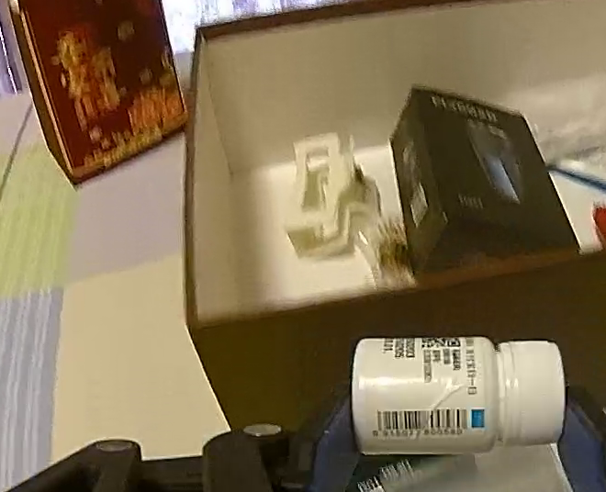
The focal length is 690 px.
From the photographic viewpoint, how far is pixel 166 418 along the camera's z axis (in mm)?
349

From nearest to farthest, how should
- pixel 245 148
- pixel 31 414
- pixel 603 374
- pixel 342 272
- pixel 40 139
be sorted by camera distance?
1. pixel 603 374
2. pixel 31 414
3. pixel 342 272
4. pixel 245 148
5. pixel 40 139

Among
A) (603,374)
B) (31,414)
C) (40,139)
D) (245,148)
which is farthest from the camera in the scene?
(40,139)

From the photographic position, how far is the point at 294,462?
112 millimetres

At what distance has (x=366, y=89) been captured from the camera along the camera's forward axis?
0.454 meters

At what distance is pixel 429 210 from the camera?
34.5cm

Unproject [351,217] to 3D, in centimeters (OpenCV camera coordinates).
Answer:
(2.9, -1.7, 41.3)

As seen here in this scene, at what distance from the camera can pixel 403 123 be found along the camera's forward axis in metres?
0.419

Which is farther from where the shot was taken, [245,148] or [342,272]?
[245,148]

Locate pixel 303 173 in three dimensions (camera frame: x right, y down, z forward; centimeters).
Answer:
(0.0, -4.6, 43.1)

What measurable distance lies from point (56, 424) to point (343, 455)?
0.895 ft

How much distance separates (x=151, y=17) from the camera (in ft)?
1.503

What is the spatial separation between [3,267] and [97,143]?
115 millimetres

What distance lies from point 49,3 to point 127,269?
179 millimetres

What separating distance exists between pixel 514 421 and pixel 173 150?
1.414ft

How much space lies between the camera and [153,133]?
0.520 metres

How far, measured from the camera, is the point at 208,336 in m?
0.234

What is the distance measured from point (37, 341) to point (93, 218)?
0.111m

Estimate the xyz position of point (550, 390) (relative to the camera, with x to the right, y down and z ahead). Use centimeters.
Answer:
(5.2, 3.1, 13.6)

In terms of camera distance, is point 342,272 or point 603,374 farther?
point 342,272

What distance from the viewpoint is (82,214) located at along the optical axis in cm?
48.1

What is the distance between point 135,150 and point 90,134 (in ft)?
0.145

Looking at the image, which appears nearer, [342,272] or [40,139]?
[342,272]
